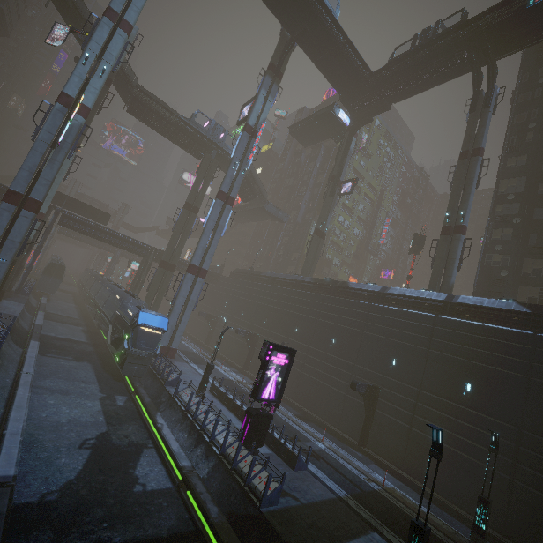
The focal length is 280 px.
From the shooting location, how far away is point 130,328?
2266 centimetres

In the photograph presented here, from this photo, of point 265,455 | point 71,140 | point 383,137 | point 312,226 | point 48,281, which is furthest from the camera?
point 383,137

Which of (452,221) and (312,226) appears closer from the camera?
(452,221)

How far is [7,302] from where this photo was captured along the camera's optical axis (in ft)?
98.8

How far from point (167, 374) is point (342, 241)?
49320 millimetres

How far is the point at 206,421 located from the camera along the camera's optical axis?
16823 millimetres

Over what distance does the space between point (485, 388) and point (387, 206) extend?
2284 inches

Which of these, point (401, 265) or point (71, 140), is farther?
point (401, 265)

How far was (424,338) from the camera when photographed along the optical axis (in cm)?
2288

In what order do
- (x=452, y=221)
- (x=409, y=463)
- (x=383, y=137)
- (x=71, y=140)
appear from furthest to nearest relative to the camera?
(x=383, y=137) > (x=452, y=221) > (x=71, y=140) > (x=409, y=463)

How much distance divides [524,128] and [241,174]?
108ft

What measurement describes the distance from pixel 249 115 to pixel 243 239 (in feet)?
145

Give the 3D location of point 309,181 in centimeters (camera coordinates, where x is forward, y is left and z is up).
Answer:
(5969, -814, 1924)

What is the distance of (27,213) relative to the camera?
22185 millimetres

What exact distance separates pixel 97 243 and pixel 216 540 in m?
69.8

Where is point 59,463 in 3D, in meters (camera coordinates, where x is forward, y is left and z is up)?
(11.81, 8.80, -7.94)

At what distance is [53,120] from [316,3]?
98.0 ft

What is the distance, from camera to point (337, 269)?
6239cm

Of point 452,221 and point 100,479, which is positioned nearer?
point 100,479

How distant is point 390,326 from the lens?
2541 centimetres

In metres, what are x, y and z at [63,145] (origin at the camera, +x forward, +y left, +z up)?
(23.17, 17.16, 10.43)

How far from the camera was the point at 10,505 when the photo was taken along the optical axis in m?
8.47

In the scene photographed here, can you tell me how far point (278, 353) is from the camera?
644 inches
